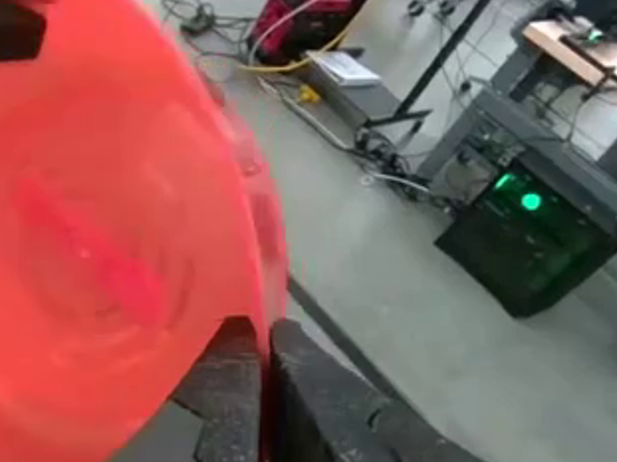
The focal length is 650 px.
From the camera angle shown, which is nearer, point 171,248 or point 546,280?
point 171,248

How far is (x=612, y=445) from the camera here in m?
2.495

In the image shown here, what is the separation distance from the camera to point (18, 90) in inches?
5.50

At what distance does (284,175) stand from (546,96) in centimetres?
132.3

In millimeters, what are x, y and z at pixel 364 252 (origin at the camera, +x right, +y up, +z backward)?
(201, -85, -2562)

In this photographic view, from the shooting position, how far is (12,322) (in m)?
0.154

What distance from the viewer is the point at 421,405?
6.921 ft

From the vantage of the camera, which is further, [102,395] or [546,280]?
[546,280]

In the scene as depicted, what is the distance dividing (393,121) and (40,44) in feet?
10.601

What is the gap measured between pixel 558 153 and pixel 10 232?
9.111ft

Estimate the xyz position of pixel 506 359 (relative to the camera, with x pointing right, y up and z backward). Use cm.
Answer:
(71.7, -47.9, -253.5)

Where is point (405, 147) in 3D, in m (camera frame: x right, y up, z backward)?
(0.467, 0.418, -3.364)

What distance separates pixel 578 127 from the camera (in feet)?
10.503

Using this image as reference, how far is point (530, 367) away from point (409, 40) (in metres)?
2.557

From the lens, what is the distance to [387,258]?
260.8cm

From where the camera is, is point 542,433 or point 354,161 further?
point 354,161

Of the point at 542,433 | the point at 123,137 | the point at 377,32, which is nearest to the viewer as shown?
the point at 123,137

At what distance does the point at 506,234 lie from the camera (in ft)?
8.966

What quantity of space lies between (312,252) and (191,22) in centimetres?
157.7

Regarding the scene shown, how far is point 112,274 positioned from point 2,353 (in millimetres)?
36

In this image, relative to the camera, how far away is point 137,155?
0.141 meters

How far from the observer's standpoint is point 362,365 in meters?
2.092

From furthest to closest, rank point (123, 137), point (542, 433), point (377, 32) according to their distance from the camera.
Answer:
point (377, 32)
point (542, 433)
point (123, 137)
